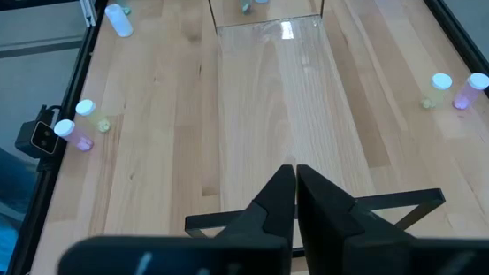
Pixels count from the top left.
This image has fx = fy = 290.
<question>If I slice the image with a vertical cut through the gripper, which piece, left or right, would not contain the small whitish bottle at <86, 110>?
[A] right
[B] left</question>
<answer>[A] right</answer>
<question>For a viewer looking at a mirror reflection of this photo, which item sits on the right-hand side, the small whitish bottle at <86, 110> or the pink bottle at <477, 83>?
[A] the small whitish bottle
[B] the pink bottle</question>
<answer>[A] the small whitish bottle</answer>
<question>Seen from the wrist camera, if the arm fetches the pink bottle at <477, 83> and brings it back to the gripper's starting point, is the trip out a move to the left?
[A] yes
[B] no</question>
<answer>[B] no</answer>
